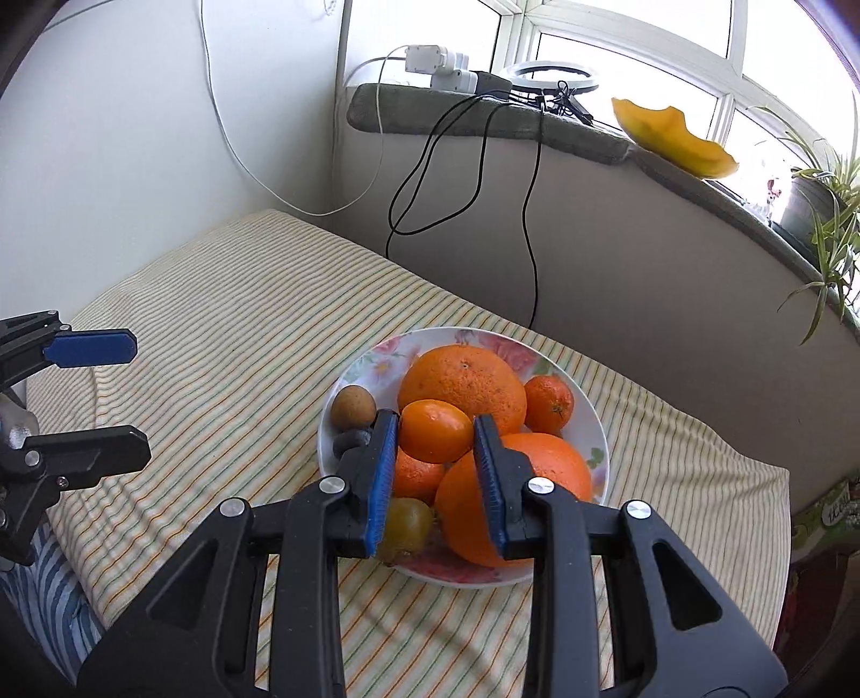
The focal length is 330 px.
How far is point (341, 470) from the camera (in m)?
0.08
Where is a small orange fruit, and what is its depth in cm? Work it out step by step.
Position in the image: (437, 432)
Opposite edges: (433, 463), (440, 400)
Size in the image = sqrt((440 - 433)^2 + (463 - 400)^2) = 63 px
Actual size: about 2.2 cm
Depth = focal length * actual size / size in the image = 330 * 2.2 / 63 = 11.5 cm
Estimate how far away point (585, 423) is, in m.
0.20
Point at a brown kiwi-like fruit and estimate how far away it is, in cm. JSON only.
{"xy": [353, 408], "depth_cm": 17.3}
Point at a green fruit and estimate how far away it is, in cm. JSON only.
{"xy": [410, 517], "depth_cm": 12.4}
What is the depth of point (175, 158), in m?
0.28
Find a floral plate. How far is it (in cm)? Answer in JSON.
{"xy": [380, 369], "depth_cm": 22.1}
